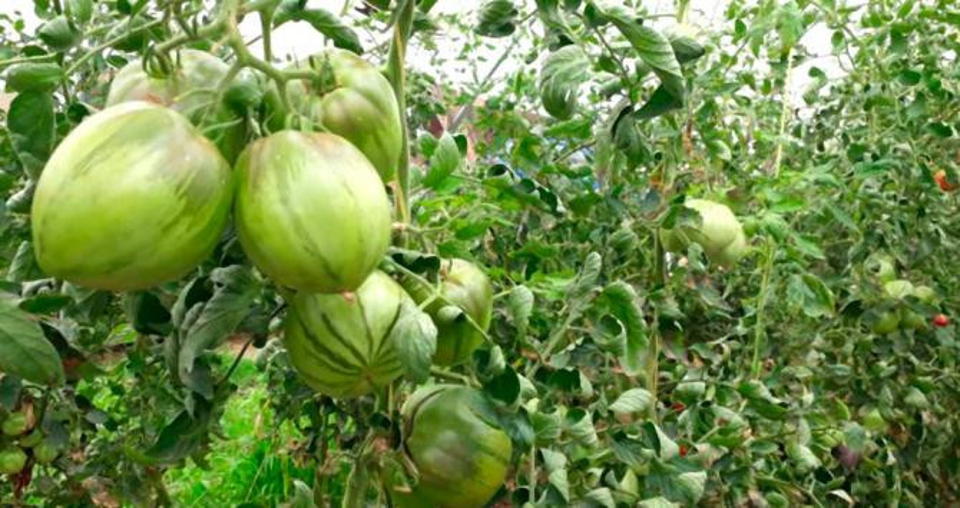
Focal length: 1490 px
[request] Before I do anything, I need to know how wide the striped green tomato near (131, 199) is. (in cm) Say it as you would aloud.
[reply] seven centimetres
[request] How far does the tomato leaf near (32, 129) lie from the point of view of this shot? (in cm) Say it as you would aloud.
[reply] sixty-nine centimetres
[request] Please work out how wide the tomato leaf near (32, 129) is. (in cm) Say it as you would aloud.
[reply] two centimetres
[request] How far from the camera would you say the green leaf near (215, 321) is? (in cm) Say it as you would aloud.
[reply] seventy centimetres
